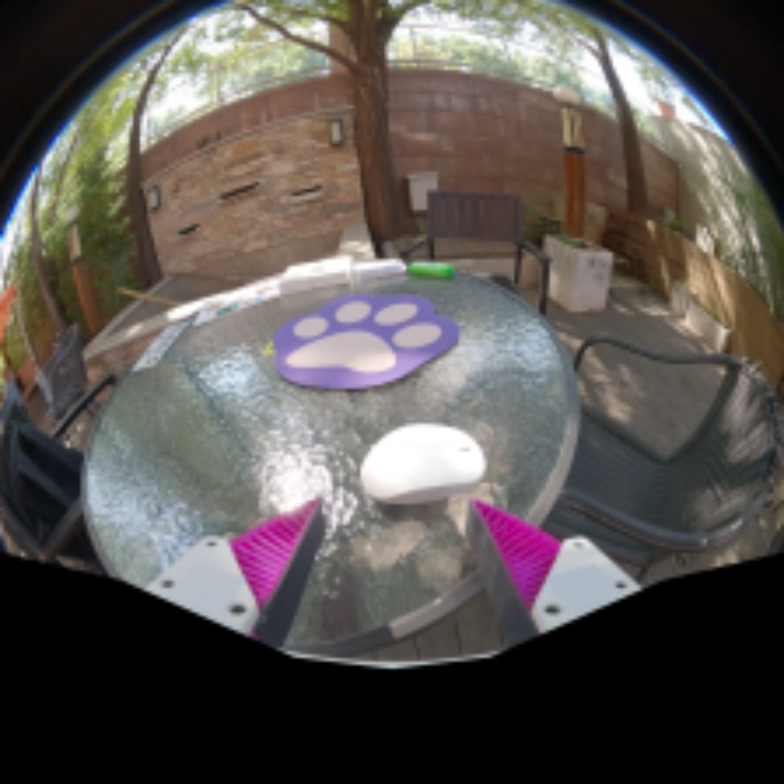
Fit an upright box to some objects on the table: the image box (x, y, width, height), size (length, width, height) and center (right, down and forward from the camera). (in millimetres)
- white computer mouse: [360, 424, 126, 80]; [90, 72, 25]; [25, 61, 237] mm

